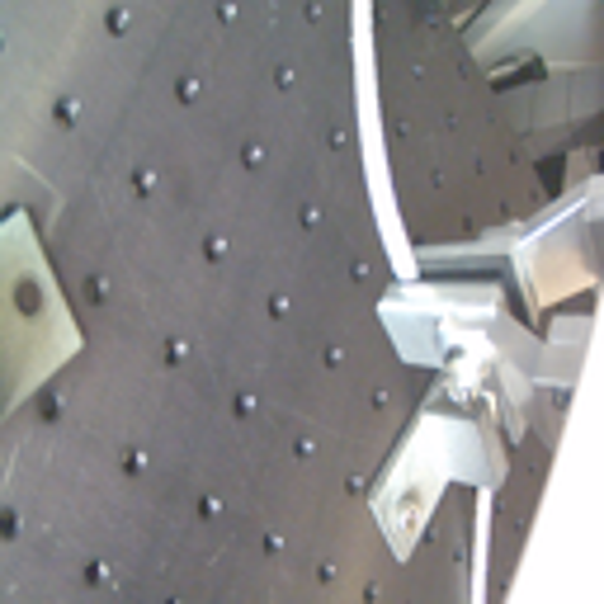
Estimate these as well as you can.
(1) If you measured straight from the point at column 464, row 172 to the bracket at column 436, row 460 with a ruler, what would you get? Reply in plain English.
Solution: Around 3.7 inches, point to point.
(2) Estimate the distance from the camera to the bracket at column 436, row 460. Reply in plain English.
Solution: Around 7.4 inches.
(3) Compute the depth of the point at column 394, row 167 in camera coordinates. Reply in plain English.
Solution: 7.2 inches or so.
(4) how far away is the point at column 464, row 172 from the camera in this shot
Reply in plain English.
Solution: 8.3 inches.
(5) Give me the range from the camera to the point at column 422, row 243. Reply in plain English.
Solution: The point at column 422, row 243 sits about 7.6 inches away.
